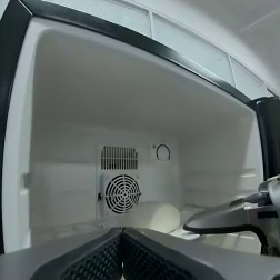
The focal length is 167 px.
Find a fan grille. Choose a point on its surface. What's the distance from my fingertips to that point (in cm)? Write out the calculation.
Where the fingertips would meet: pixel (133, 224), depth ≈ 11.0 cm
Fan grille: pixel (119, 195), depth ≈ 32.2 cm
Ahead = object depth − fingertip depth = 32.2 − 11.0 = 21.2 cm
Right of the fingertips ≈ -1.3 cm
Down from the fingertips ≈ 4.0 cm
Straight-line distance = √(ahead² + right² + down²) = √(21.2² + (-1.3)² + 4.0²) = 21.6 cm
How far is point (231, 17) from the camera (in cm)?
183.5
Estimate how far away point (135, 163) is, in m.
0.359
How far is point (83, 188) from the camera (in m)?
0.297
